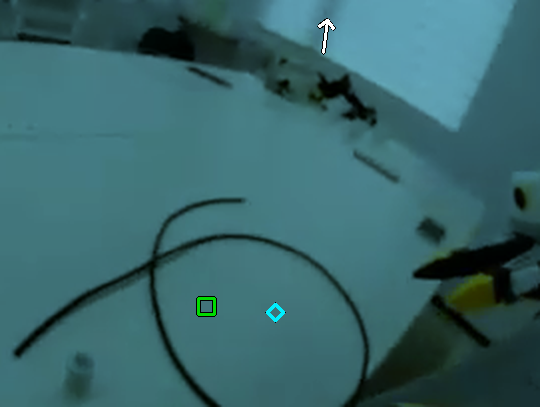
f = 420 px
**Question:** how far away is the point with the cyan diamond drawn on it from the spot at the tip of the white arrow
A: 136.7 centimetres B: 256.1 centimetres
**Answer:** B: 256.1 centimetres

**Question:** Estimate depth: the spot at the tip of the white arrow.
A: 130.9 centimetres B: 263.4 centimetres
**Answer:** B: 263.4 centimetres

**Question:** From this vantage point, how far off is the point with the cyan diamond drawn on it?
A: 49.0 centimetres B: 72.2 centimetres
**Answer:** A: 49.0 centimetres

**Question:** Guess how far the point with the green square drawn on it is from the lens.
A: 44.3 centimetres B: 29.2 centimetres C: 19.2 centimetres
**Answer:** A: 44.3 centimetres

